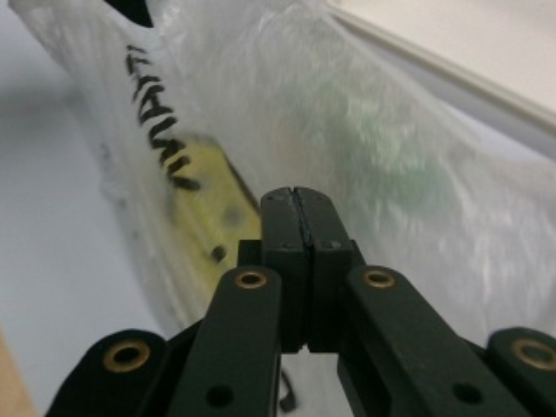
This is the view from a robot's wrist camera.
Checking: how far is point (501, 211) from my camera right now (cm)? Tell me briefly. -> The scene depth at point (501, 211) is 22.4cm.
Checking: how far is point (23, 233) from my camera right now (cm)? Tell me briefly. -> The scene depth at point (23, 233) is 24.6cm.
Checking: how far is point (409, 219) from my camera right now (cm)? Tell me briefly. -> The scene depth at point (409, 219) is 22.0cm.
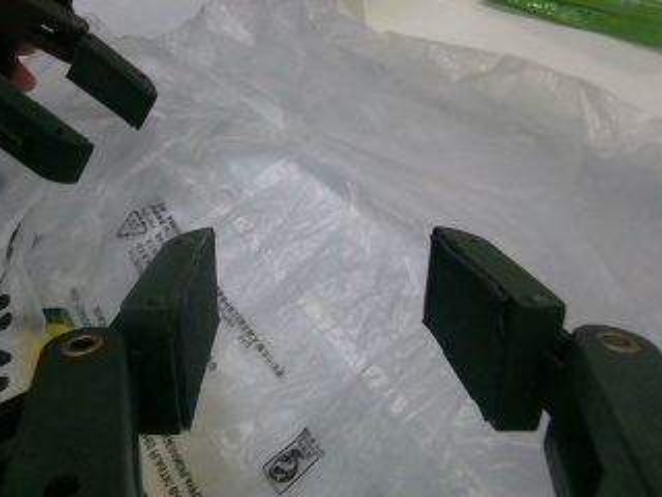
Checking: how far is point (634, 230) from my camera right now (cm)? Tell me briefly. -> The scene depth at point (634, 230) is 20.4cm.
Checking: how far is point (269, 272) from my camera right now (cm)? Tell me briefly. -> The scene depth at point (269, 272) is 20.9cm.
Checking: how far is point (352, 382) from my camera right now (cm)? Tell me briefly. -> The scene depth at point (352, 382) is 17.9cm.
